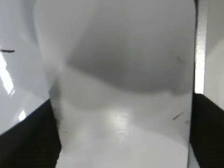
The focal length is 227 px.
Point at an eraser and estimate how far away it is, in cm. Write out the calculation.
Position in the image: (120, 75)
Edges: (49, 76), (192, 76)
Size in the image = 192 - 49 = 143 px
Real size: about 6.0 cm
Depth = focal length * real size / size in the image = 227 * 6.0 / 143 = 9.5 cm
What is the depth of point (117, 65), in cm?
9.4
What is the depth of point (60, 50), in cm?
9.2
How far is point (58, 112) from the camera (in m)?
0.10
